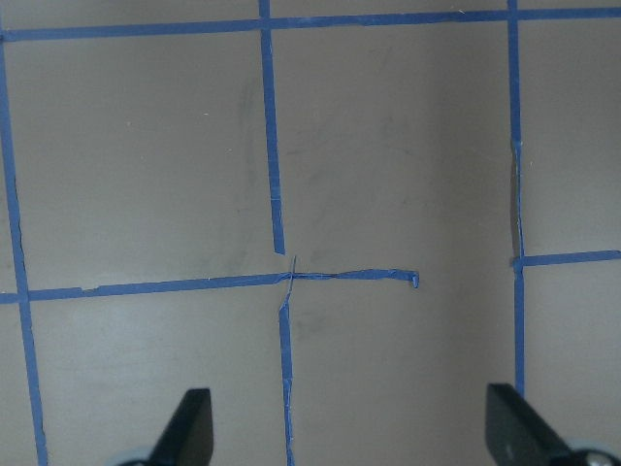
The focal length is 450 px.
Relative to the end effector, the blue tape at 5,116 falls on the left.
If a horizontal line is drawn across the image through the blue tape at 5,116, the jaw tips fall below it.
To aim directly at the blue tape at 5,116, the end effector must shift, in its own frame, up.
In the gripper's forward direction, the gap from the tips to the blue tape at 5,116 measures 10.3 in.
